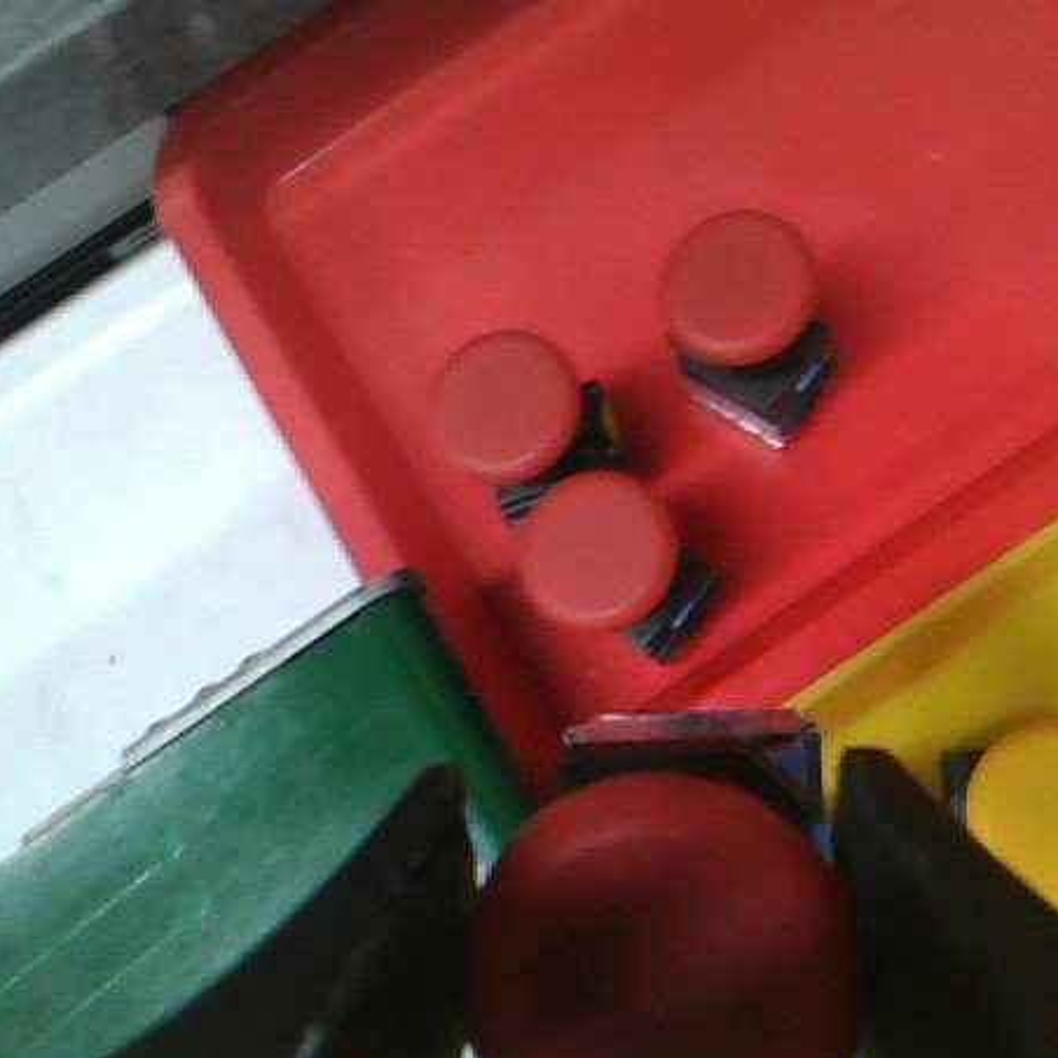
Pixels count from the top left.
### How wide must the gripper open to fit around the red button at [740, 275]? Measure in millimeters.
35 millimeters

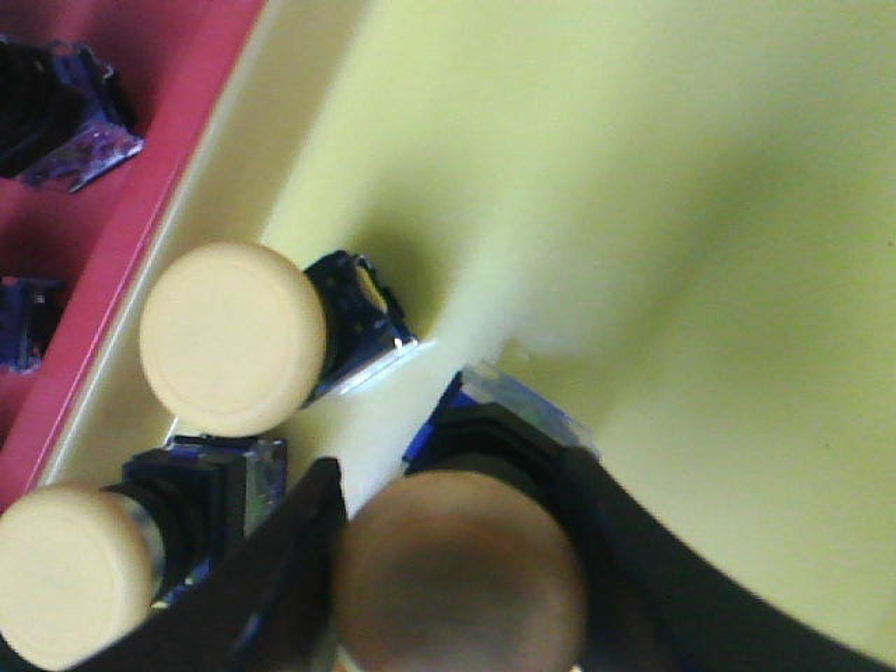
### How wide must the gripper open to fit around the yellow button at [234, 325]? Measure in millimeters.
36 millimeters

